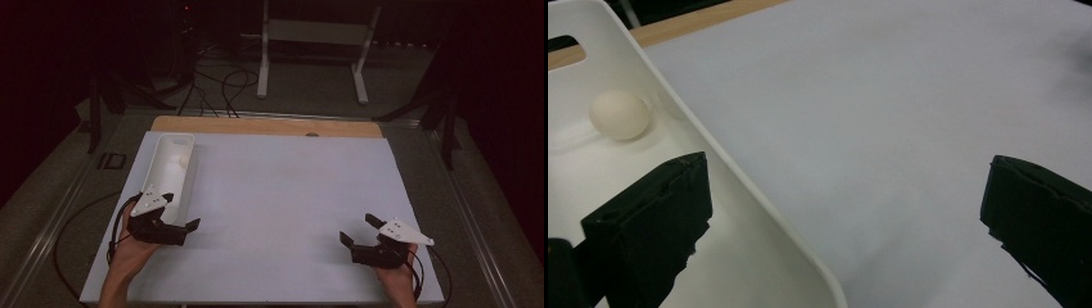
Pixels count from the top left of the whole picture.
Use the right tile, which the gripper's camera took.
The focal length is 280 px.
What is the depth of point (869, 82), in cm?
30.2
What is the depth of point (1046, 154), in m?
0.245
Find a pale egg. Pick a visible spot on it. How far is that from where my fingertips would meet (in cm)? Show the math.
Where the fingertips would meet: at (843, 172), depth ≈ 11.4 cm
Pale egg: at (620, 115), depth ≈ 22.1 cm
Forward = object depth - fingertip depth = 22.1 - 11.4 = 10.7 cm
Right of the fingertips ≈ -16.9 cm
Down from the fingertips ≈ -3.9 cm
Distance = √(forward² + right² + down²) = √(10.7² + (-16.9)² + (-3.9)²) = 20.4 cm
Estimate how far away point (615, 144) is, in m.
0.234
